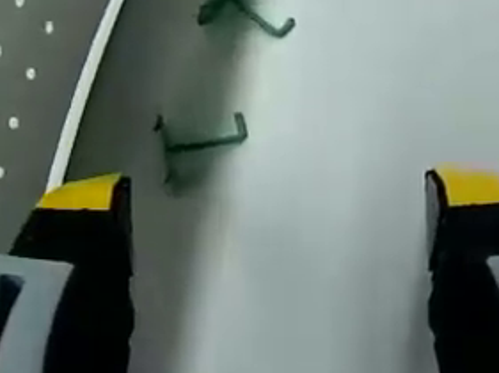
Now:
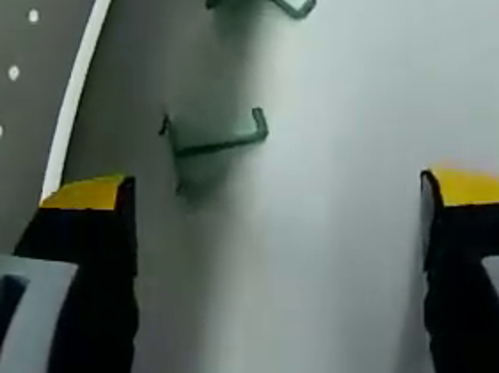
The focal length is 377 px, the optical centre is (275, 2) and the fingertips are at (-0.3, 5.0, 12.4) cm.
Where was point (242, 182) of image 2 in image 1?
[223, 176]
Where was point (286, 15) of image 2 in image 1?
[267, 33]
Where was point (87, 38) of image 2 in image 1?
[91, 59]
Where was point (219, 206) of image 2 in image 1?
[201, 196]
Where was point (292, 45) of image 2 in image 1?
[273, 59]
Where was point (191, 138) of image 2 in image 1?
[180, 137]
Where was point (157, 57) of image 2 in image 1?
[153, 69]
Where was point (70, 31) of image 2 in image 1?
[77, 45]
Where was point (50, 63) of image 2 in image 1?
[59, 73]
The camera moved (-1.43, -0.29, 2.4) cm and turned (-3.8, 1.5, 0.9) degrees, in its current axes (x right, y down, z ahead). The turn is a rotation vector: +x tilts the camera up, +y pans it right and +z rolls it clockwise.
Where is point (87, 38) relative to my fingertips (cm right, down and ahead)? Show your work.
Match in image 1: (91, 59)
Lens distortion: too large to triangulate
Depth ~ 18.0 cm
Right of the camera ~ -9.8 cm
Down from the camera ~ 1.9 cm
From the fingertips = (right, down, depth) - fingertips = (-9.8, 1.9, 18.0) - (-0.3, 5.0, 12.4) = (-9.5, -3.1, 5.6) cm
Would closing now pinch that exact spot? no
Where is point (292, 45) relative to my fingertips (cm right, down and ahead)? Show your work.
Match in image 1: (273, 59)
Lens distortion: small
With the camera's turn undone = (273, 59) rotated by (3.8, -1.5, -0.9) degrees = (264, 34)
Disparity in x = 264 - 292 = -28 px
Pixels from centre = 264 - 275 = -11 px
Depth = (focal length * move right - pixels from centre * move ahead) / disparity = (377 * (-1.43) - (-11) * 2.4) / (-28) = (-539.11 - (-26.4)) / (-28) = -512.71 / (-28) = 18.3 cm
Right of the camera = (x - centre x) * depth / focal length = (292 - 275) * 18.3 / 377 = 0.8 cm
Down from the camera = (y - centre y) * depth / focal length = (45 - 2) * 18.3 / 377 = 2.1 cm
From the fingertips = (right, down, depth) - fingertips = (0.8, 2.1, 18.3) - (-0.3, 5.0, 12.4) = (1.1, -2.9, 5.9) cm
Would closing now pinch that exact spot? no
